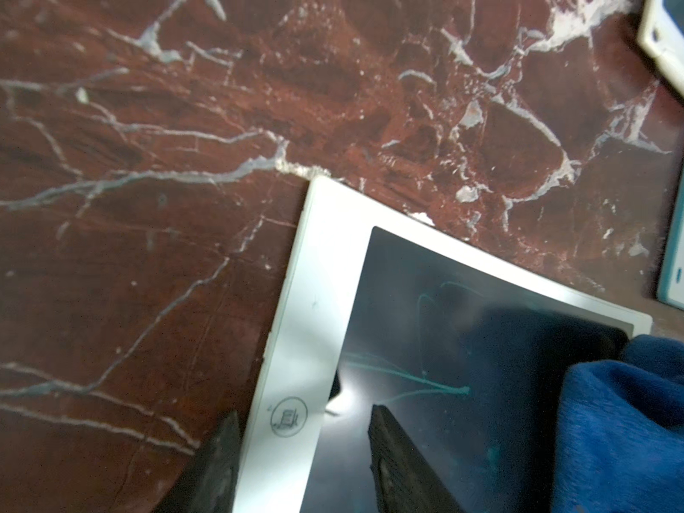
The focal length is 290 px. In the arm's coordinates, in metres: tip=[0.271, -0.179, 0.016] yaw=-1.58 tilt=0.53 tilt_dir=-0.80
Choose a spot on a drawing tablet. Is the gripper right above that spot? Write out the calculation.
Drawing tablet: at (415, 326)
Going straight down, the gripper lands at: (296, 403)
Gap right in the picture ≈ 0.053 m
Gap up in the picture ≈ 0.019 m
Picture right, in the arm's axes = (cos(yaw), sin(yaw)) = (cos(-1.58), sin(-1.58)) = (-0.009, -1.000)
Picture up, in the arm's axes = (-sin(yaw), cos(yaw)) = (1.000, -0.009)
Move = gap right × picture right + gap up × picture up = 0.053 × (-0.009, -1.000) + 0.019 × (1.000, -0.009) = (0.019, -0.053) m
Target = tip + move = (0.271, -0.179) + (0.019, -0.053) = (0.290, -0.232) m
Distance to move = √(0.019² + (-0.053)²) = 0.056 m
Lined up (within 0.02 m)? 0.056 ≥ 0.02, so no
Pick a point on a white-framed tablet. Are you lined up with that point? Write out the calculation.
White-framed tablet: at (352, 232)
Going straight down, the gripper lands at: (296, 403)
Gap right in the picture ≈ 0.022 m
Gap up in the picture ≈ 0.056 m
Picture right, in the arm's axes = (cos(yaw), sin(yaw)) = (cos(-1.58), sin(-1.58)) = (-0.009, -1.000)
Picture up, in the arm's axes = (-sin(yaw), cos(yaw)) = (1.000, -0.009)
Move = gap right × picture right + gap up × picture up = 0.022 × (-0.009, -1.000) + 0.056 × (1.000, -0.009) = (0.056, -0.023) m
Target = tip + move = (0.271, -0.179) + (0.056, -0.023) = (0.327, -0.202) m
Distance to move = √(0.056² + (-0.023)²) = 0.061 m
Lined up (within 0.02 m)? 0.061 ≥ 0.02, so no
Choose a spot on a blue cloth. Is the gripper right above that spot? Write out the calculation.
Blue cloth: at (637, 407)
Going straight down, the gripper lands at: (296, 403)
Gap right in the picture ≈ 0.148 m
Gap up in the picture ≈ -0.017 m
Picture right, in the arm's axes = (cos(yaw), sin(yaw)) = (cos(-1.58), sin(-1.58)) = (-0.009, -1.000)
Picture up, in the arm's axes = (-sin(yaw), cos(yaw)) = (1.000, -0.009)
Move = gap right × picture right + gap up × picture up = 0.148 × (-0.009, -1.000) + (-0.017) × (1.000, -0.009) = (-0.018, -0.148) m
Target = tip + move = (0.271, -0.179) + (-0.018, -0.148) = (0.253, -0.327) m
Distance to move = √((-0.018)² + (-0.148)²) = 0.149 m
Lined up (within 0.02 m)? 0.149 ≥ 0.02, so no
